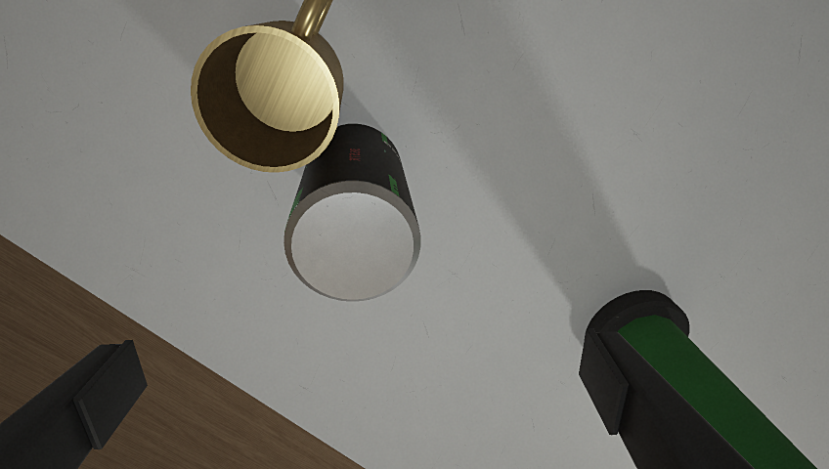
how far do my fingers have to go to hit the mug, each way
Tell me briefly.
About 7.7cm left, 2.7cm up and 22.9cm forward.
Estimate how far the can sits to the left or right of the gripper tips. Tell me briefly.
Probably 1.5cm left.
Shift the hand to face the spot at (605, 51): how much over and up or down? Tell me briefly.
About 14.6cm right and 5.0cm up.
From the fingertips, how would one move along the gripper's axes to arrive at the spot at (329, 411)? Answer in a sentence.
Move the gripper 6.3cm left, 26.5cm down and 24.8cm forward.
